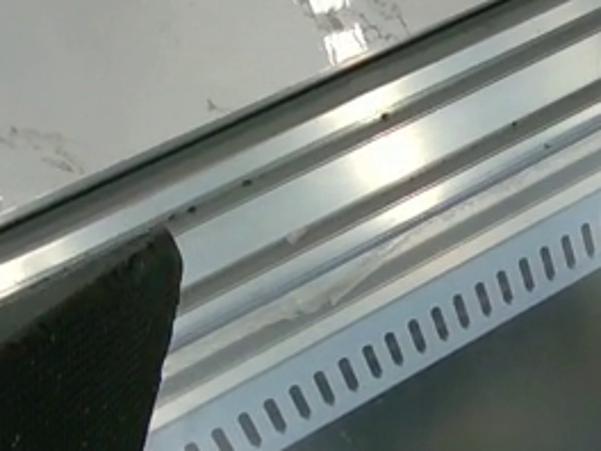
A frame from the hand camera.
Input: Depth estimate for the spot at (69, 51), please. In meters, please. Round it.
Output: 0.29 m
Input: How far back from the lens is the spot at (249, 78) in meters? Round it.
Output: 0.31 m
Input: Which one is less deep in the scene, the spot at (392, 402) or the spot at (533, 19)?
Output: the spot at (533, 19)
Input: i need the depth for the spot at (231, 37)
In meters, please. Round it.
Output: 0.31 m
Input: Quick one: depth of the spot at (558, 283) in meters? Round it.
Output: 0.39 m
